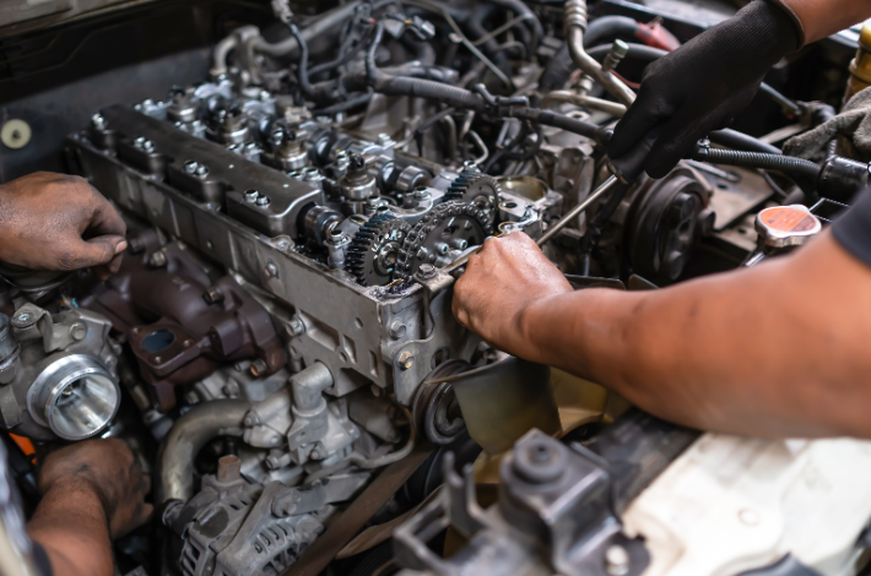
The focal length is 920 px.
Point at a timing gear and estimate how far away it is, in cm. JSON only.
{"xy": [442, 235], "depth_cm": 77.7}
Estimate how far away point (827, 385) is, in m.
0.48
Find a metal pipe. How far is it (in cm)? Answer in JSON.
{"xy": [193, 444], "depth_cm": 86.1}
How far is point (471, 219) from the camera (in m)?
0.79
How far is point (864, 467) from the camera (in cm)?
57.7
